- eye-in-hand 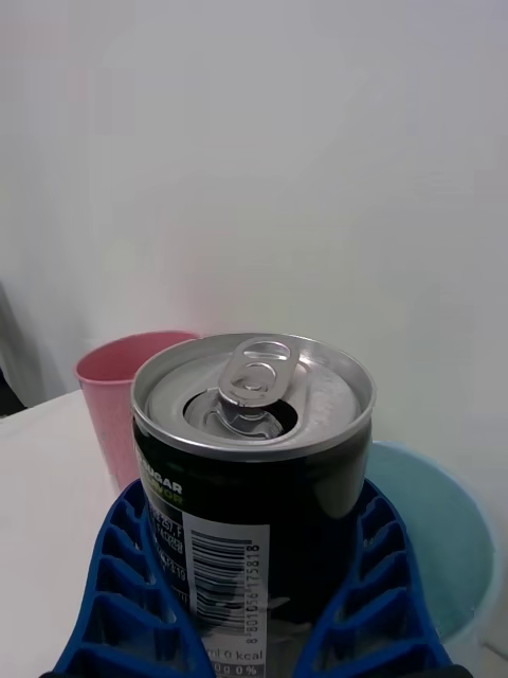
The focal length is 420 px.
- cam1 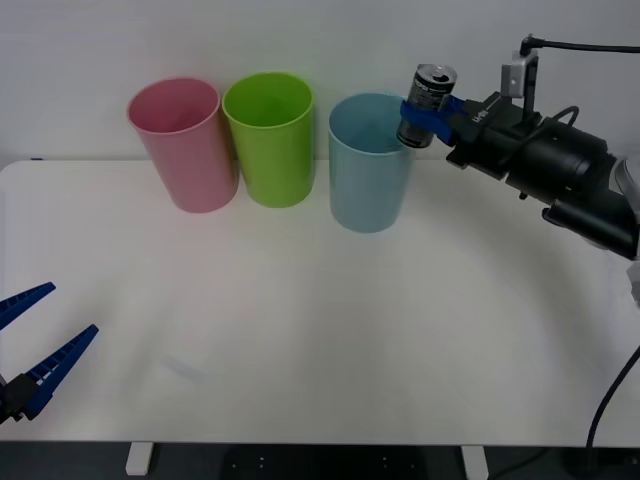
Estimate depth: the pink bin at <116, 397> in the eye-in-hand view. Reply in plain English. 46 centimeters or so.
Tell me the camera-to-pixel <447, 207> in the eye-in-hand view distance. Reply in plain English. I'd say 28 centimeters.
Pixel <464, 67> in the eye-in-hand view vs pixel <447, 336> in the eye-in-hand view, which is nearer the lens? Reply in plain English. It looks like pixel <464, 67> in the eye-in-hand view is nearer.
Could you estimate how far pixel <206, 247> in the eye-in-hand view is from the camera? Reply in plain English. Close to 51 centimeters.
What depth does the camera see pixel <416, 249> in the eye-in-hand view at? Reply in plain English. Its depth is about 31 centimeters.
